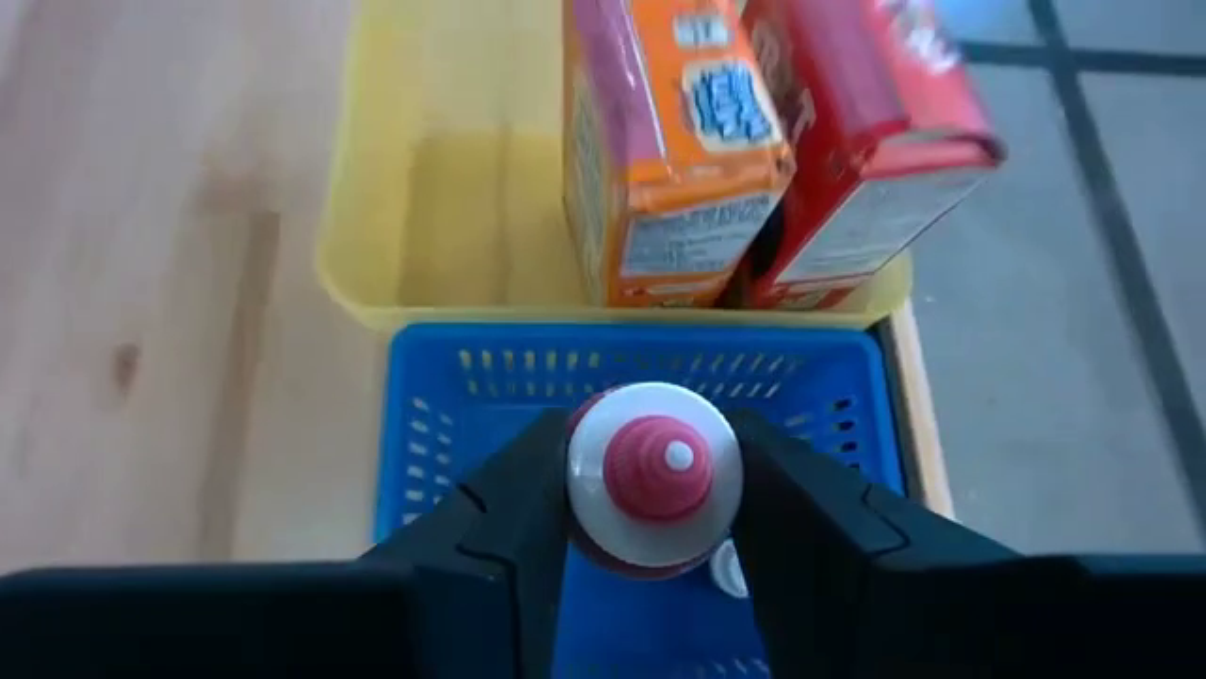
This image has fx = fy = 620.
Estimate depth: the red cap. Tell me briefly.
8.7cm or so.

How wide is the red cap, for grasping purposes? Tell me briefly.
1.5cm wide.

